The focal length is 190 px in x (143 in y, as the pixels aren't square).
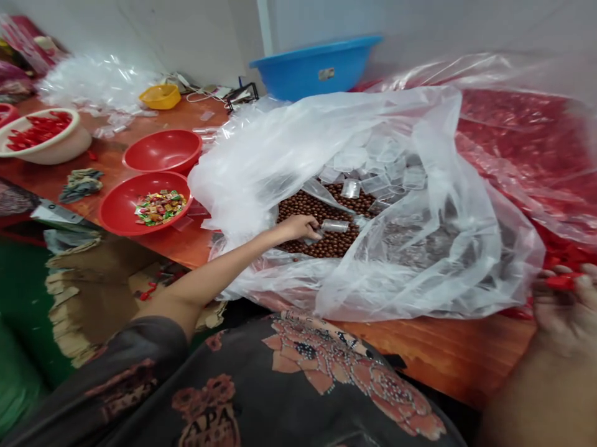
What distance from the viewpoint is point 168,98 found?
2.456ft

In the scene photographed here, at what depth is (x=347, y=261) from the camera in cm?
33.1

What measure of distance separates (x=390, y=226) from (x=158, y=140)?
735mm

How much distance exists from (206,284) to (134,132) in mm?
913

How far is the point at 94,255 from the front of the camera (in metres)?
0.640

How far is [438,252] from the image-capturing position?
384 mm

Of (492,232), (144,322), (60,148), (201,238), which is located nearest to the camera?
(144,322)

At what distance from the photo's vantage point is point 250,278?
1.238 ft

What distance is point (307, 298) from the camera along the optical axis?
38.8 centimetres

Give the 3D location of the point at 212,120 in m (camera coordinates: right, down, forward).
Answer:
(-0.342, -0.536, 0.732)

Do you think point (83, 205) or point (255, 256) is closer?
point (255, 256)

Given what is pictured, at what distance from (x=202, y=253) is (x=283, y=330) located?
1.056 ft

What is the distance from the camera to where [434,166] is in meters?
0.379

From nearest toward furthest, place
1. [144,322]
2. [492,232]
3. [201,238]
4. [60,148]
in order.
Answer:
[144,322] < [492,232] < [201,238] < [60,148]

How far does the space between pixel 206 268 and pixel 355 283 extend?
246mm

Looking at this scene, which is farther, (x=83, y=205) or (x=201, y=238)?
(x=83, y=205)

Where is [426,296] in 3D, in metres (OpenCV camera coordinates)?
(0.195, 0.149, 0.332)

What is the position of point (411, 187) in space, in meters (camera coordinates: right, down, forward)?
(0.218, -0.093, 0.415)

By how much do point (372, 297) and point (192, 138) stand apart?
73.8 cm

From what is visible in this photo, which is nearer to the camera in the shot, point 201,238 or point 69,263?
point 201,238

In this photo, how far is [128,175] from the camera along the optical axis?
625mm

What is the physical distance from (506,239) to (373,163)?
289 millimetres

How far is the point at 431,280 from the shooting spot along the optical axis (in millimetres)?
336
